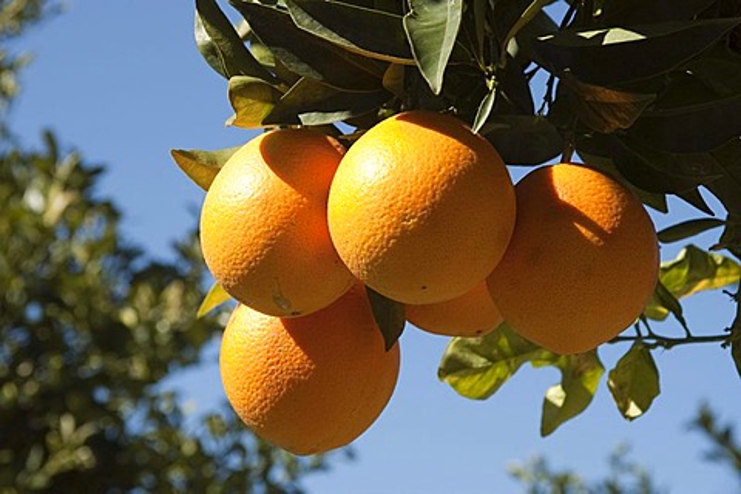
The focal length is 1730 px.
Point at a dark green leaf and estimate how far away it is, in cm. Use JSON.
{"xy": [323, 104], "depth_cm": 74.5}
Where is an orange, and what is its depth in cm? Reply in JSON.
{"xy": [420, 207], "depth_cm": 68.5}
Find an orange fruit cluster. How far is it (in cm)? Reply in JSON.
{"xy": [405, 253], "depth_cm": 68.1}
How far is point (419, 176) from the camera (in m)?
0.693
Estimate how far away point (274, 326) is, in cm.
76.6
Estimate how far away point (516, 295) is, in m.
0.705
